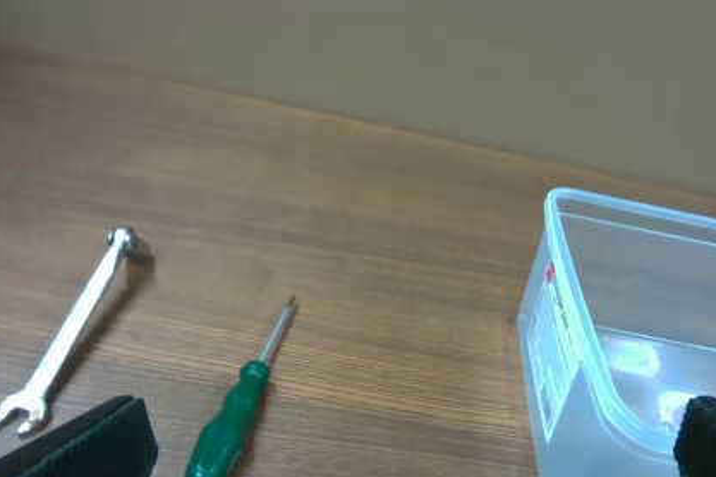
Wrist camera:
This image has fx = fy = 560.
Q1. Gripper needs to go left or right to reach the green screwdriver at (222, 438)? Tell me briefly.
A1. Pretty sure it's left.

Q2. Gripper needs to go left or right to reach the container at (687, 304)? Tell me briefly.
A2. Pretty sure it's right.

